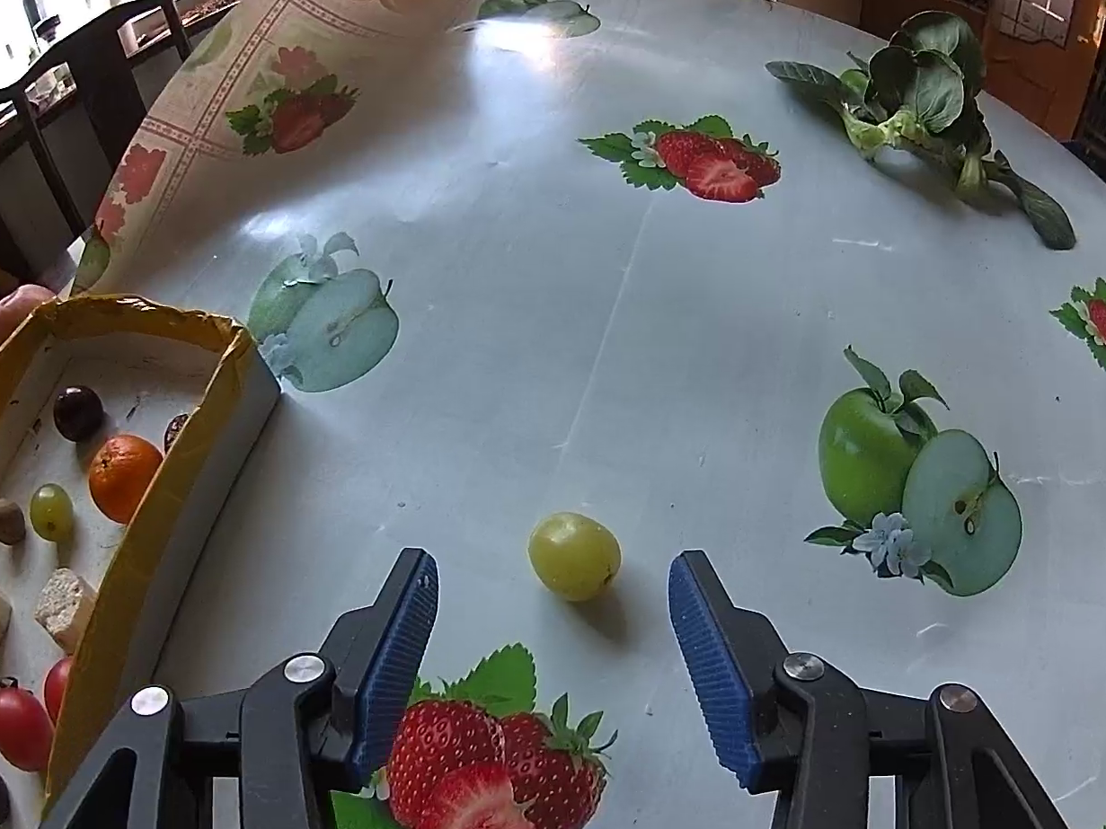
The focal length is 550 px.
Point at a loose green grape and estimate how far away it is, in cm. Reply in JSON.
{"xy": [575, 556], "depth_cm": 14.7}
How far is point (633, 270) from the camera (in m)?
0.210
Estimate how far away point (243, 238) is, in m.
0.263
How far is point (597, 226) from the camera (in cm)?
22.1
